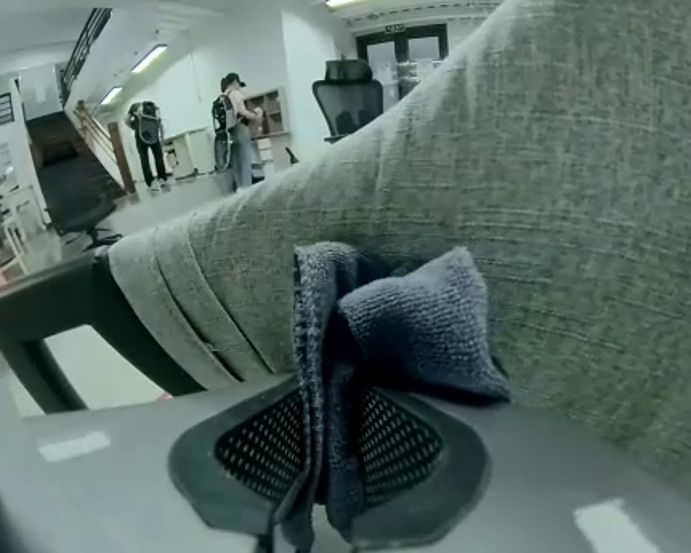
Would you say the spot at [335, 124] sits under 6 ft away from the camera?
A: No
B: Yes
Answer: B
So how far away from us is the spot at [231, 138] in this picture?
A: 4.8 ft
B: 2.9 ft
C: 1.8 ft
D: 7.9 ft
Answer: D
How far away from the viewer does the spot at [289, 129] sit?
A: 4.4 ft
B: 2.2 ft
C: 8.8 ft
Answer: C
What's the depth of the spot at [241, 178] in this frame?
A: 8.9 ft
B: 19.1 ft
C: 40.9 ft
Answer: A
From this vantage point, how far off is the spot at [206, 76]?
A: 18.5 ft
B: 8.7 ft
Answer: B
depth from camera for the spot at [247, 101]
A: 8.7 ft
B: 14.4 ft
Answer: A
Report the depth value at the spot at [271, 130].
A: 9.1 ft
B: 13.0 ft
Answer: A
